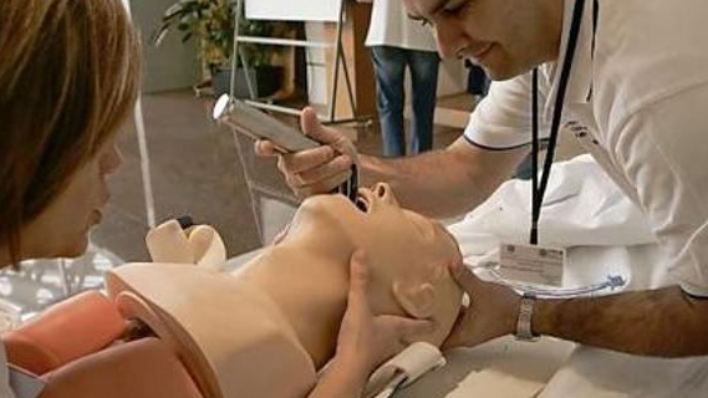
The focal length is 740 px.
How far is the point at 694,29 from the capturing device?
0.82 metres

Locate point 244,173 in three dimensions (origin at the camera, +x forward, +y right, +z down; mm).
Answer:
(3414, -495, -117)

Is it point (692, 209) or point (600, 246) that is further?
point (600, 246)

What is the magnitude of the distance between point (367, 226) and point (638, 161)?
333 millimetres

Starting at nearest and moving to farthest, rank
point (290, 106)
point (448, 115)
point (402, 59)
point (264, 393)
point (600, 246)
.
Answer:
point (264, 393)
point (600, 246)
point (402, 59)
point (448, 115)
point (290, 106)

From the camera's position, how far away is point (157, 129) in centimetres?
472

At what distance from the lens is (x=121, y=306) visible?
2.68ft

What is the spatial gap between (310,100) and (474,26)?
15.1 feet

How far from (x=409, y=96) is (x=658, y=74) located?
120 inches

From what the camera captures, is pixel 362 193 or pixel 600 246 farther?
pixel 600 246

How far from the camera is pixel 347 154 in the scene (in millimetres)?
1166

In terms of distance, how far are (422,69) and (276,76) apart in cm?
260

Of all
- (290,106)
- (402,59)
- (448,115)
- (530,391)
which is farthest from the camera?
(290,106)

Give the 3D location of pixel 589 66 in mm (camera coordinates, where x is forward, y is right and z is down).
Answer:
(897, 290, -164)

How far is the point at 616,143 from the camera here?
2.87 feet

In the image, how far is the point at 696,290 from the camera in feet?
2.81

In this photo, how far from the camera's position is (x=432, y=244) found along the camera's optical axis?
37.4 inches

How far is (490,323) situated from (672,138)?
35cm

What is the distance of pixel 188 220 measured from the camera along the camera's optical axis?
106cm

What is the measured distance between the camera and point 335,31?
473 centimetres

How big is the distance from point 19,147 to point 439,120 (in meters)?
4.02

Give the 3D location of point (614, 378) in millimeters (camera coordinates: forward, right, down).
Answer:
(923, 327, 226)

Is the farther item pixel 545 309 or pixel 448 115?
pixel 448 115
